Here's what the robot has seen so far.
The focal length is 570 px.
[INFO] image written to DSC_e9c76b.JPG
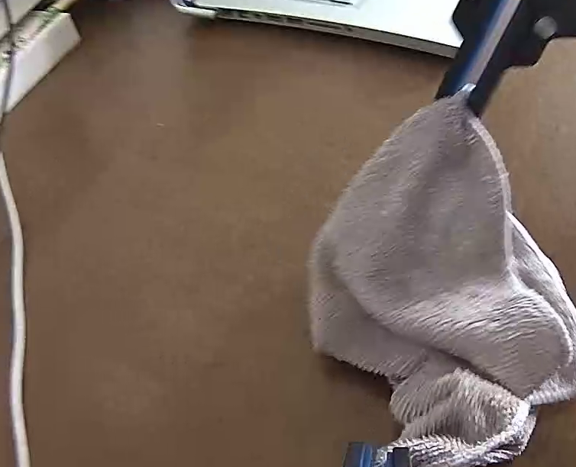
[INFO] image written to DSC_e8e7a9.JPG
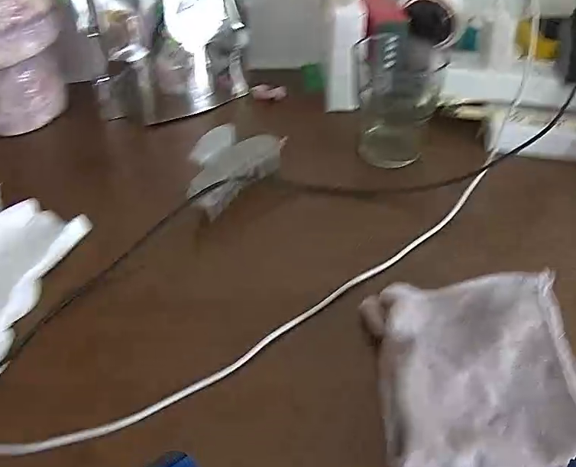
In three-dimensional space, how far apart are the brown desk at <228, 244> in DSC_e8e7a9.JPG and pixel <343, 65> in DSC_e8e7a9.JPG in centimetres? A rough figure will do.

23 cm or so.

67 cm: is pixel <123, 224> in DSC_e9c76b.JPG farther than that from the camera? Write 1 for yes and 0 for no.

0

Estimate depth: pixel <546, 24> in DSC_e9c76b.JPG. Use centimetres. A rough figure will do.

I'd estimate 18 cm.

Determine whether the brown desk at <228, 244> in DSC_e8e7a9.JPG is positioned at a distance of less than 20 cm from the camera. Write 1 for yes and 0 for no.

0

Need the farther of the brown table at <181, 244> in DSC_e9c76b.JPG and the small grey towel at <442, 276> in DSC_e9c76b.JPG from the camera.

The brown table, by depth.

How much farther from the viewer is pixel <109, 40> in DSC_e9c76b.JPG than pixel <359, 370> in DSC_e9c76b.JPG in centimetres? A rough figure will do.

20 cm, approximately.

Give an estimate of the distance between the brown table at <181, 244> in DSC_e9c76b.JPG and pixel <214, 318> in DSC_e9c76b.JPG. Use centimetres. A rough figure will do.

Straight line: 5 cm.

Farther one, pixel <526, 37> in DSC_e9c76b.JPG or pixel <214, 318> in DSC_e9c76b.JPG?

Pixel <214, 318> in DSC_e9c76b.JPG is farther.

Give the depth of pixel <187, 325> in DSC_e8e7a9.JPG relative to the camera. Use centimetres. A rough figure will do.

Maybe 42 cm.

